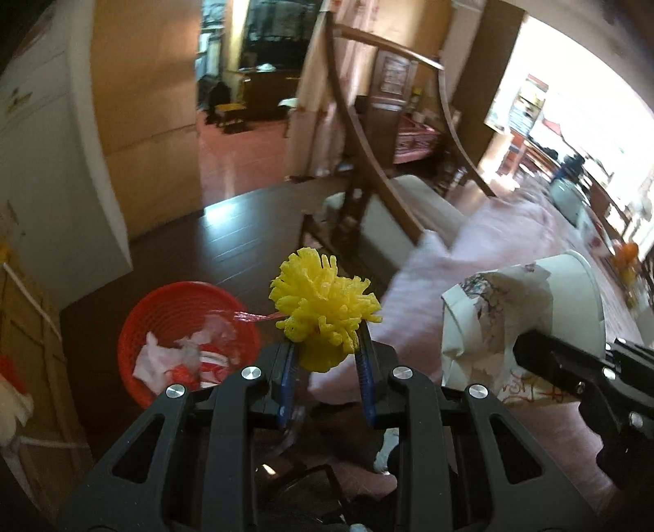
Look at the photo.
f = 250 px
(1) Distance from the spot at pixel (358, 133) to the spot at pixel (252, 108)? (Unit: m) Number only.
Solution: 2.86
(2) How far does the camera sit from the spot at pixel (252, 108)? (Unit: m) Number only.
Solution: 2.60
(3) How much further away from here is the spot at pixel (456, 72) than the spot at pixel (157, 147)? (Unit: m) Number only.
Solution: 0.71
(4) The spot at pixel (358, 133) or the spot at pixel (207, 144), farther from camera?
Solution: spot at pixel (207, 144)
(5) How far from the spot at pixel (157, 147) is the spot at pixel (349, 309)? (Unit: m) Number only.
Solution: 1.35
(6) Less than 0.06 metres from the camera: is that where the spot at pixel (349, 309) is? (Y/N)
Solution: N
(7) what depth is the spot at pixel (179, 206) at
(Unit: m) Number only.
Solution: 1.28
